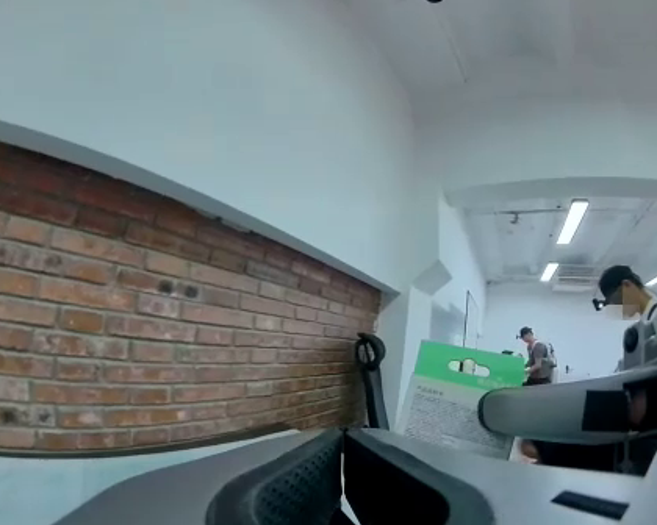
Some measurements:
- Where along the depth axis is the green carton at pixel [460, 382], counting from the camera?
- Approximately 11.7 cm.
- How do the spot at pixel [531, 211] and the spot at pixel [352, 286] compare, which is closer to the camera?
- The spot at pixel [352, 286], by the look of it.
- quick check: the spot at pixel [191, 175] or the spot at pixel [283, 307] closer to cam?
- Closer: the spot at pixel [191, 175]
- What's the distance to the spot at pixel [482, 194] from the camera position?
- Looks like 137.0 cm.
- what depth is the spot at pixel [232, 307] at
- 69.5 cm from the camera.
